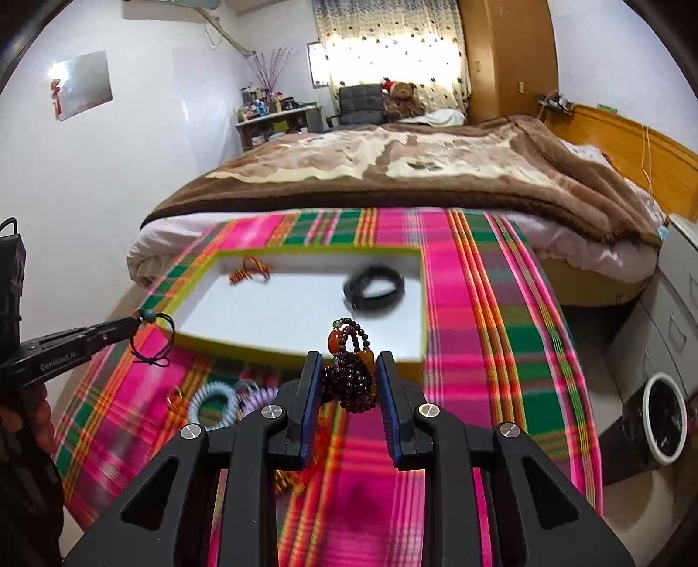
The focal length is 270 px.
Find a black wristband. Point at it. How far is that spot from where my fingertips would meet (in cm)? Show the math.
Where the fingertips would meet: at (349, 366), depth ≈ 12.9 cm
Black wristband: at (357, 284), depth ≈ 28.4 cm
Forward = object depth - fingertip depth = 28.4 - 12.9 = 15.5 cm
Right of the fingertips ≈ 1.0 cm
Down from the fingertips ≈ -4.5 cm
Distance = √(forward² + right² + down²) = √(15.5² + 1.0² + (-4.5)²) = 16.2 cm
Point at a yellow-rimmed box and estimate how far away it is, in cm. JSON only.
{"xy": [255, 322], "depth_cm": 27.6}
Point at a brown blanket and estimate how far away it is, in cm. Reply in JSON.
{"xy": [512, 164], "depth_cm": 84.6}
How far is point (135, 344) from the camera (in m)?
0.266
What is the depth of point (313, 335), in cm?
25.4
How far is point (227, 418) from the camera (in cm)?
18.4
